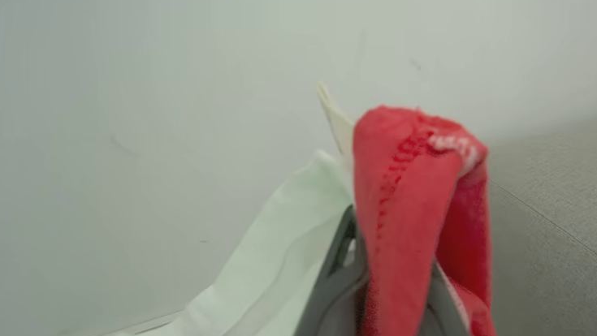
<question>what depth is the point at (301, 81) at
a) 56.5 cm
b) 14.6 cm
c) 28.8 cm</question>
<answer>a)</answer>
<question>Pick the nearer of the point at (39, 74) and the point at (514, 20).
a) the point at (514, 20)
b) the point at (39, 74)</question>
<answer>b)</answer>
<question>Could you work out the distance between the point at (301, 81) and the point at (449, 48)?
a) 57.2 cm
b) 26.1 cm
c) 11.9 cm
d) 5.4 cm</question>
<answer>b)</answer>
<question>how far away is the point at (4, 216) from the camera in this shot
a) 51.0 cm
b) 27.0 cm</question>
<answer>a)</answer>
<question>From where the camera stands, is the point at (449, 48) or the point at (240, 21) closer?
a) the point at (240, 21)
b) the point at (449, 48)</question>
<answer>a)</answer>
<question>Is distance camera to the point at (584, 168) smaller than 20 cm?
a) Yes
b) No</question>
<answer>b)</answer>
